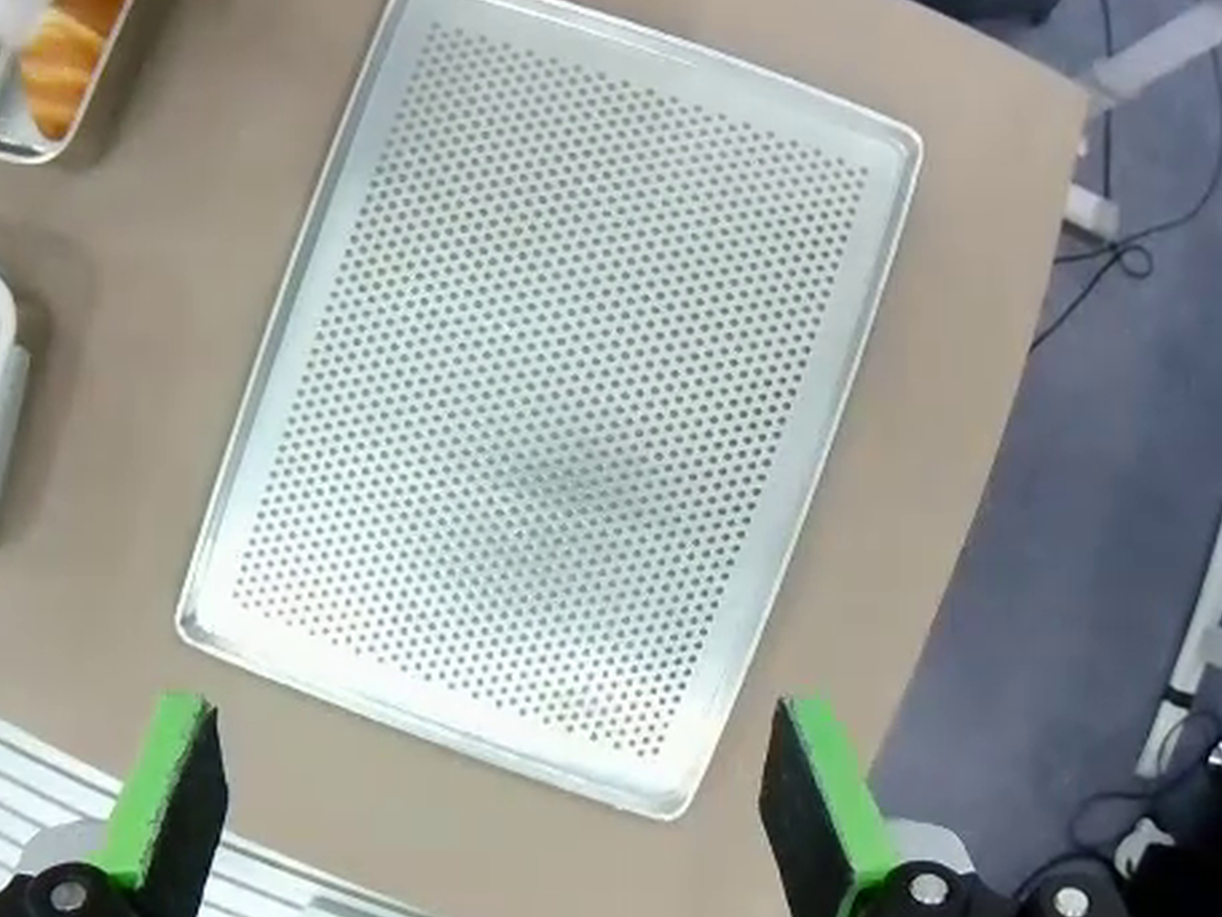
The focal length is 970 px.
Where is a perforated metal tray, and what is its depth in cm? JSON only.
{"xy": [574, 315], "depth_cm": 51.5}
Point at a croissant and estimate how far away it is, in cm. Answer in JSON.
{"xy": [60, 57], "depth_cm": 49.1}
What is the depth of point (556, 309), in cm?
51.6
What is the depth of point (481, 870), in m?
0.532
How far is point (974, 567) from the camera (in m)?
1.367
